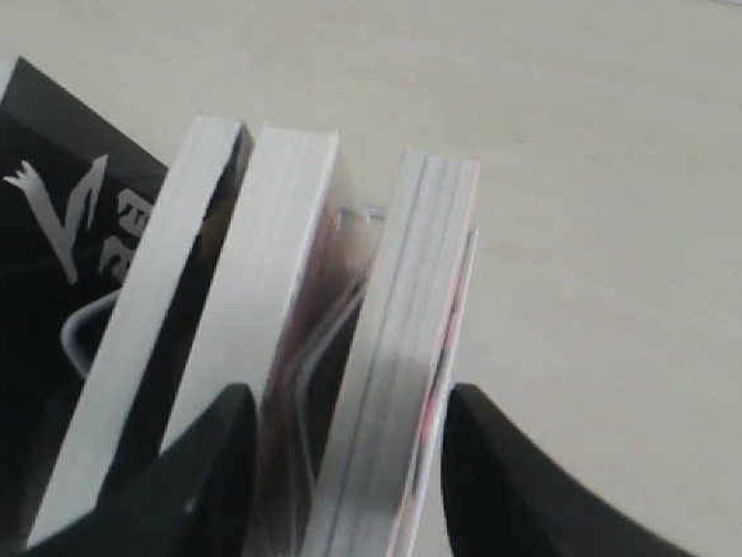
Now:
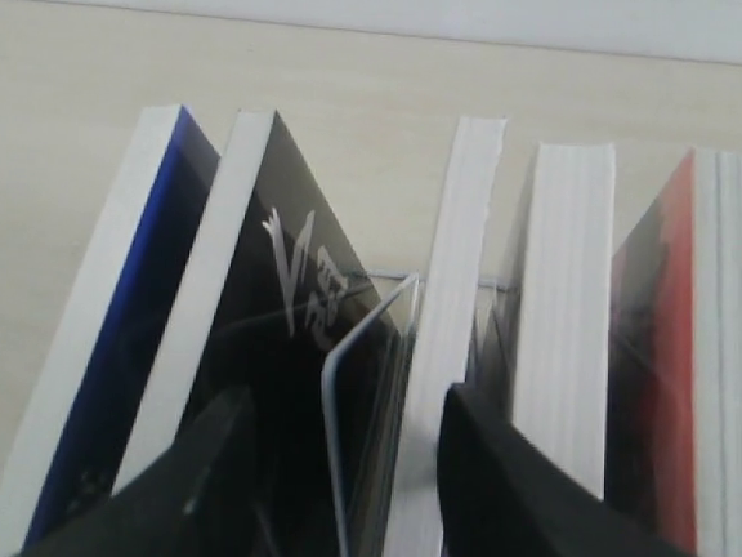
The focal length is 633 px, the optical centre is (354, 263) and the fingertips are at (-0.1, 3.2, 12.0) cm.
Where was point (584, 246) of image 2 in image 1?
[277, 245]
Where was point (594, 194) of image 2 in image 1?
[302, 188]
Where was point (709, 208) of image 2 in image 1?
[401, 215]
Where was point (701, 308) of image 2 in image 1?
[365, 321]
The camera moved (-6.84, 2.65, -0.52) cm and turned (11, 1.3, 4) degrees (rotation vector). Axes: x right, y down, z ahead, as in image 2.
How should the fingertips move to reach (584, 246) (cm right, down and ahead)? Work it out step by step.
Same point in image 1: (277, 245)
Lens distortion: small
With the camera's turn undone = (277, 245) rotated by (-11, -1.3, -4) degrees = (264, 374)
Parallax in x = 264 - 584 = -320 px
Pixels from centre = 264 - 354 = -90 px
Depth = (focal length * move right - pixels from centre * move ahead) / parallax = (633 * (-6.84) - (-90) * (-0.52)) / (-320) = (-4329.72 - 46.8) / (-320) = -4376.52 / (-320) = 13.7 cm
Right of the camera = (x - centre x) * depth / focal length = (584 - 354) * 13.7 / 633 = 5.0 cm
Down from the camera = (y - centre y) * depth / focal length = (246 - 263) * 13.7 / 633 = -0.4 cm
From the fingertips = (right, down, depth) - fingertips = (5.0, -0.4, 13.7) - (-0.1, 3.2, 12.0) = (5.1, -3.6, 1.7) cm
Between the fingers? no
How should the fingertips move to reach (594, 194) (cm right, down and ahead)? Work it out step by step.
Same point in image 1: (302, 188)
Lens distortion: small
With the camera's turn undone = (302, 188) rotated by (-11, -1.3, -4) degrees = (287, 314)
Parallax in x = 287 - 594 = -307 px
Pixels from centre = 287 - 354 = -67 px
Depth = (focal length * move right - pixels from centre * move ahead) / parallax = (633 * (-6.84) - (-67) * (-0.52)) / (-307) = (-4329.72 - 34.84) / (-307) = -4364.56 / (-307) = 14.2 cm
Right of the camera = (x - centre x) * depth / focal length = (594 - 354) * 14.2 / 633 = 5.4 cm
Down from the camera = (y - centre y) * depth / focal length = (194 - 263) * 14.2 / 633 = -1.5 cm
From the fingertips = (right, down, depth) - fingertips = (5.4, -1.5, 14.2) - (-0.1, 3.2, 12.0) = (5.5, -4.7, 2.2) cm
Between the fingers? no
